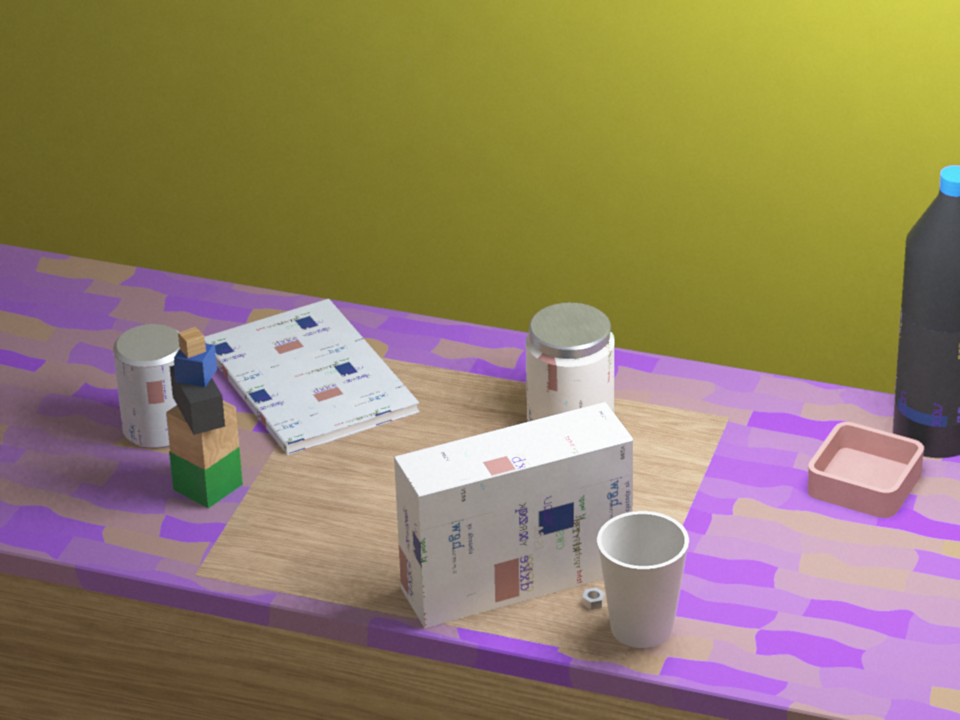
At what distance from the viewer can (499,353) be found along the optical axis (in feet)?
10.35

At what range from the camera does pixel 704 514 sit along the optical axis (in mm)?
2920

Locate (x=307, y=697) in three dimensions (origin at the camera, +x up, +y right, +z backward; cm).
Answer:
(-42.2, -21.6, -368.0)

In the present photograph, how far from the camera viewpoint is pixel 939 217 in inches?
112.19

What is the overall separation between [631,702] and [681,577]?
956 millimetres

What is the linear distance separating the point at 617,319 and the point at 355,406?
1.607ft

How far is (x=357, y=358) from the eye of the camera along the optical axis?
3.13 metres

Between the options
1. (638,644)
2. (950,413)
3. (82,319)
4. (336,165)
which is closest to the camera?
(638,644)

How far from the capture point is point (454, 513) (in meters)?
2.72

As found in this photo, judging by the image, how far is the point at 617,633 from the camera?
2761mm

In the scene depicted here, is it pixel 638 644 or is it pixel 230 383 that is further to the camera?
pixel 230 383

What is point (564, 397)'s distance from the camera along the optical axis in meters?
2.98

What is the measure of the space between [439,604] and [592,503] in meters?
0.17

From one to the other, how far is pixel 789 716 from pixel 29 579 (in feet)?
4.86

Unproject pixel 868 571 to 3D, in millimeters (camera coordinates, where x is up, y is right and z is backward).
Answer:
(-204, 375, -2841)

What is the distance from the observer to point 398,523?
109.72 inches

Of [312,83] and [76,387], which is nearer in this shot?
[76,387]
